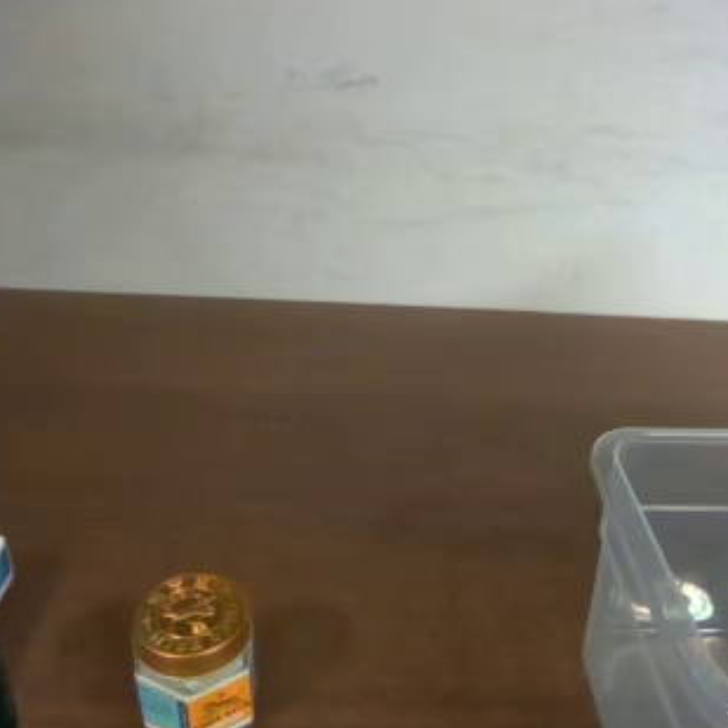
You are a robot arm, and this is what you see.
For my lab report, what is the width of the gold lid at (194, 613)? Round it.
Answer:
Maybe 0.04 metres.
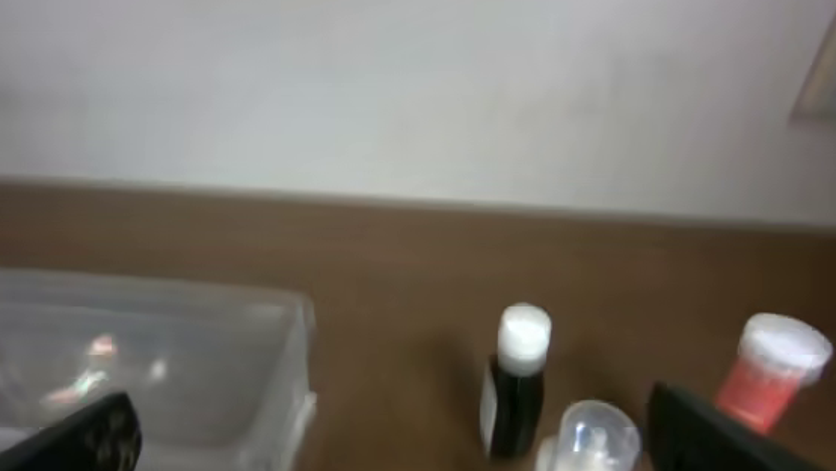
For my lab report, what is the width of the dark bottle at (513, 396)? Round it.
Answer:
Maybe 0.04 metres.
